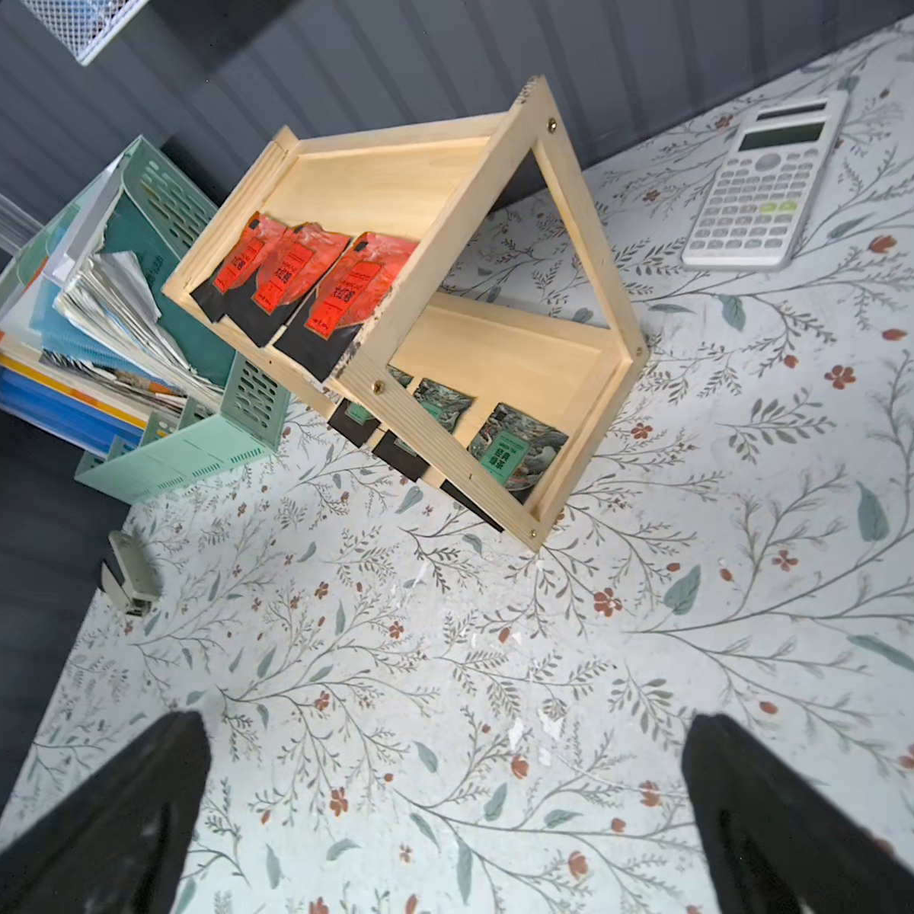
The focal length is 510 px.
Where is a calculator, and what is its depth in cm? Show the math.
Location: (754, 211)
Endpoints: (723, 163), (812, 196)
Apparent size = √((812 − 723)² + (196 − 163)²) = 95 px
True size ≈ 8.4 cm
Distance from the camera = focal length × true size ÷ apparent size = 510 × 8.4 ÷ 95 = 45.1 cm
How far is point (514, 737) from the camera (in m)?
0.35
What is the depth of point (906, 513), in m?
0.29
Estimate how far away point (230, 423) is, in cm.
61.2
